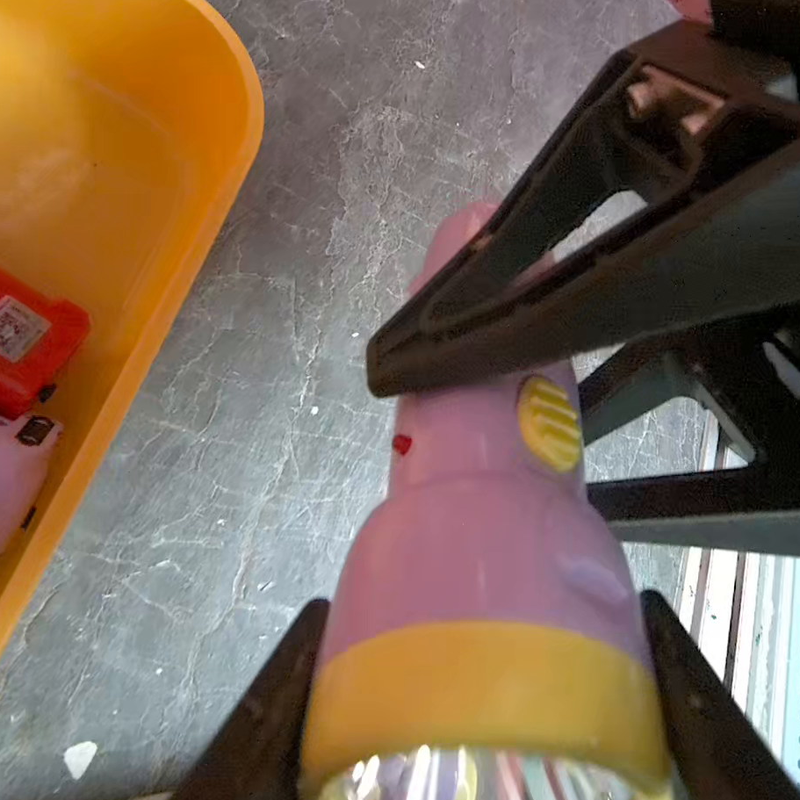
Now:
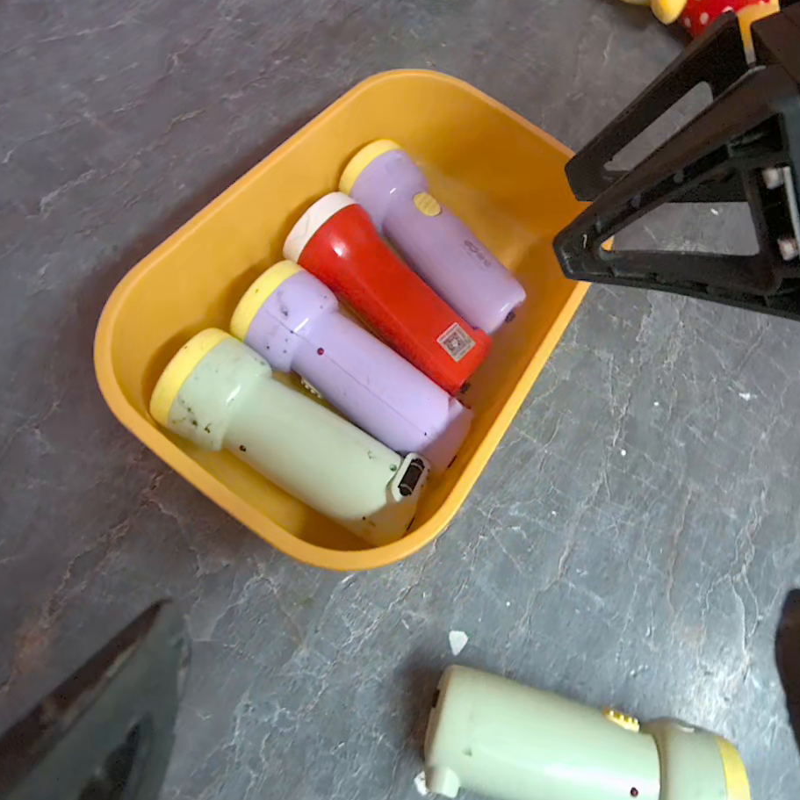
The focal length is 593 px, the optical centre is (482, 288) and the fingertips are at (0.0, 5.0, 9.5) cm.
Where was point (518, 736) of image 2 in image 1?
out of view
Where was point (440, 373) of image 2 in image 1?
out of view
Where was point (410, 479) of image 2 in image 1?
out of view
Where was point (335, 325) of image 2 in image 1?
out of view
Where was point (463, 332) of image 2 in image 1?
[24, 310]
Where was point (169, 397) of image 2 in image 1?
out of view
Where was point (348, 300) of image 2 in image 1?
out of view
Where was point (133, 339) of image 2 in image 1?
out of view
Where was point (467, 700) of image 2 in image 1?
out of view
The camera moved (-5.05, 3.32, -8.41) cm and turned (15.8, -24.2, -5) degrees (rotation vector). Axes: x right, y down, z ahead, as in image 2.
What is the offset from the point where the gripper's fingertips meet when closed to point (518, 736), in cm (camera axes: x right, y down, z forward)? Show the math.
In image 1: out of view, so can't triangulate
Depth: about 22.3 cm
Right of the camera: about 1.4 cm
Down from the camera: about 15.8 cm
Offset = (right, down, depth) - fingertips = (1.4, 15.8, 22.3) - (0.0, 5.0, 9.5) = (1.4, 10.8, 12.8) cm
Would closing now pinch that exact spot? no
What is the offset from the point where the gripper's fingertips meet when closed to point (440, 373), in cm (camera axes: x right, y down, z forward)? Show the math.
In image 1: out of view, so can't triangulate
Depth: about 29.5 cm
Right of the camera: about -2.1 cm
Down from the camera: about 4.0 cm
Offset = (right, down, depth) - fingertips = (-2.1, 4.0, 29.5) - (0.0, 5.0, 9.5) = (-2.1, -1.0, 20.0) cm
Would closing now pinch that exact spot? no
